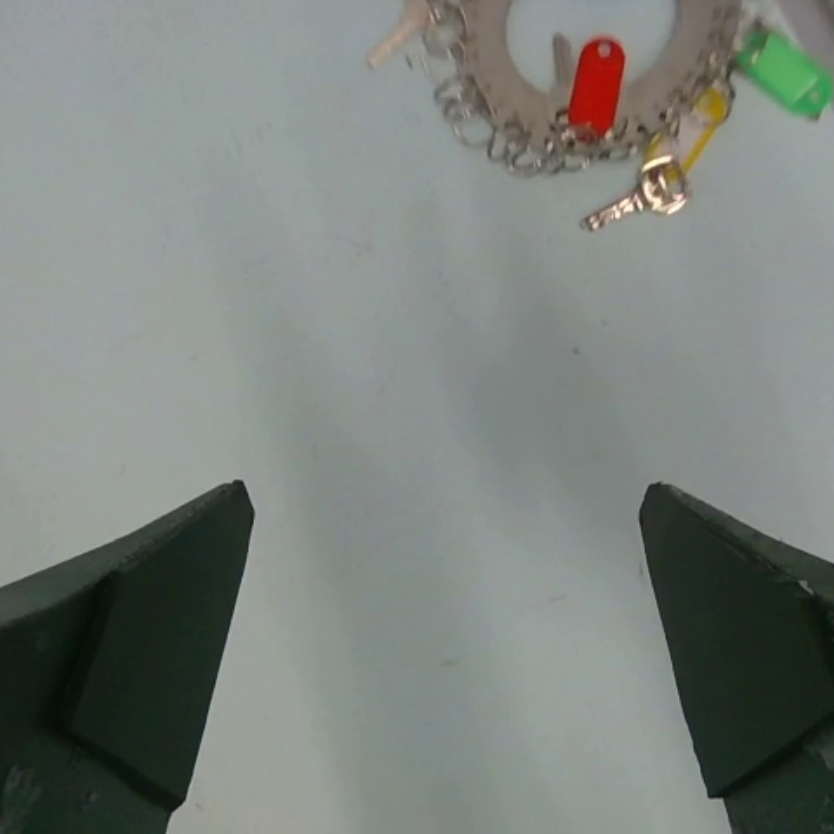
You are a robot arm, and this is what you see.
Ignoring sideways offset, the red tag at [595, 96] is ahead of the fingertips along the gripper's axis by 26.0 centimetres.
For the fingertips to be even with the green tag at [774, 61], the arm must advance 25.8 centimetres.
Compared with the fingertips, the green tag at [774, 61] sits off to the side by 15.7 centimetres to the right.
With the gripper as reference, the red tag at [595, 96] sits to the right.
